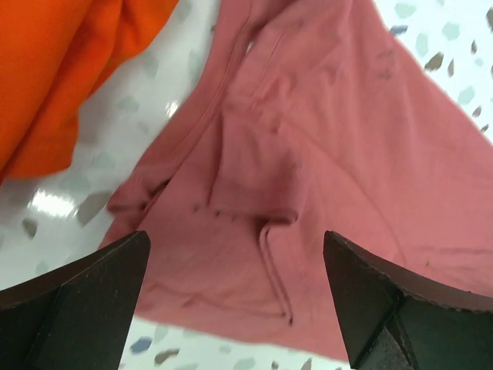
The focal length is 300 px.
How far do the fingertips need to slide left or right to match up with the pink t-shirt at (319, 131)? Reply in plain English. 2.3 in to the right, roughly.
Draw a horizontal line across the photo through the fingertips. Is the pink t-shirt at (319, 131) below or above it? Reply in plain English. In the photo, the pink t-shirt at (319, 131) is above the fingertips.
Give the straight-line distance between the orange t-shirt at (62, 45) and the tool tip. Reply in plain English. Around 4.3 in, I'd say.
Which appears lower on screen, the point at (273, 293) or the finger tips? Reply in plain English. The point at (273, 293) is lower in the camera image.
